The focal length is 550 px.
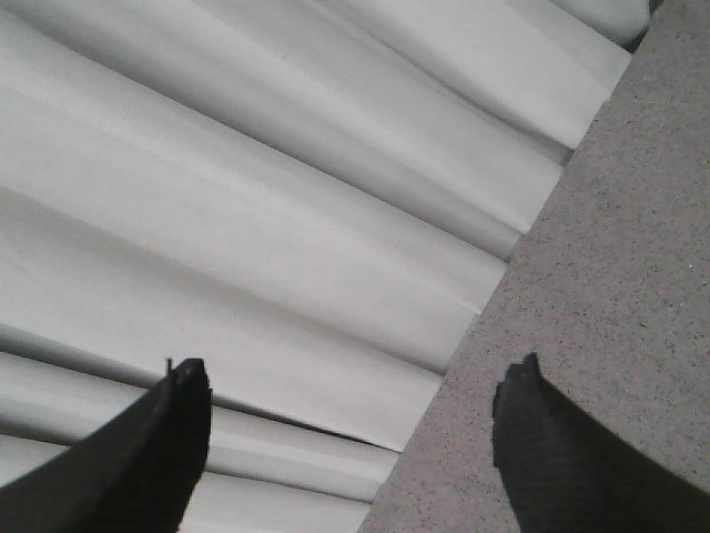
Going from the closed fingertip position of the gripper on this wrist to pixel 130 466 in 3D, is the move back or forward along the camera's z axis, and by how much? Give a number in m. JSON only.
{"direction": "back", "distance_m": 0.041}

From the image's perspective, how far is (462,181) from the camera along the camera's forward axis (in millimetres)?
587

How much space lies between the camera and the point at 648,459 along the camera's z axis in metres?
0.081

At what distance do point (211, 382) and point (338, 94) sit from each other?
29.6cm

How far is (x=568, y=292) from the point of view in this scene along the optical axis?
1.862 feet

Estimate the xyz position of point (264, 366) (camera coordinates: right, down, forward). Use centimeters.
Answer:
(-9.1, 12.2, 54.5)

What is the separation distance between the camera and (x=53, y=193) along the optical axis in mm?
480

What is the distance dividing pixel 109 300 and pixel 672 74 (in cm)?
60.6

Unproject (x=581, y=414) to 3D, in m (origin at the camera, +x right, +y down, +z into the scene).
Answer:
(0.038, 0.028, 0.092)

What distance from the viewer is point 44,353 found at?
1.610 ft

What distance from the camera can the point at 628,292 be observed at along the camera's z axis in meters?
0.515

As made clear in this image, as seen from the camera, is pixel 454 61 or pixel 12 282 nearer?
pixel 12 282

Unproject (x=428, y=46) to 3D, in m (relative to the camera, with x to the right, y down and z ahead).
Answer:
(0.074, -0.202, 0.559)

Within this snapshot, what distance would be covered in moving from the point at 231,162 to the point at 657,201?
0.404 meters

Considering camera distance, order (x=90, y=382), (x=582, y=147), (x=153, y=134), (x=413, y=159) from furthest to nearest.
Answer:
(x=582, y=147) > (x=413, y=159) > (x=90, y=382) > (x=153, y=134)

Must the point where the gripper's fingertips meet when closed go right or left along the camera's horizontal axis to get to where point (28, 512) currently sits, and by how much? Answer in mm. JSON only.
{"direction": "left", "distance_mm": 37}

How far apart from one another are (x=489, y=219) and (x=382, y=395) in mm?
238

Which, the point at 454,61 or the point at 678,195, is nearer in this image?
the point at 678,195

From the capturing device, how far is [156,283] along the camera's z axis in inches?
20.47

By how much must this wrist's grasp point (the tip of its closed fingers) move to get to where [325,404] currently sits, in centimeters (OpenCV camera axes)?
(-3.2, 13.8, 46.8)

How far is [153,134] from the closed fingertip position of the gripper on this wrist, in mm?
405

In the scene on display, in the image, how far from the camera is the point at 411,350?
25.80 inches

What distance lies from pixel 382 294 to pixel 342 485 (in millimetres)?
225

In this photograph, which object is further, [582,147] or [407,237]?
[582,147]

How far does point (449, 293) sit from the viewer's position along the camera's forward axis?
24.31 inches

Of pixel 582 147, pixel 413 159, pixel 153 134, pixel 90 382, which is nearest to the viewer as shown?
pixel 153 134

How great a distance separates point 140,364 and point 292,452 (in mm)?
186
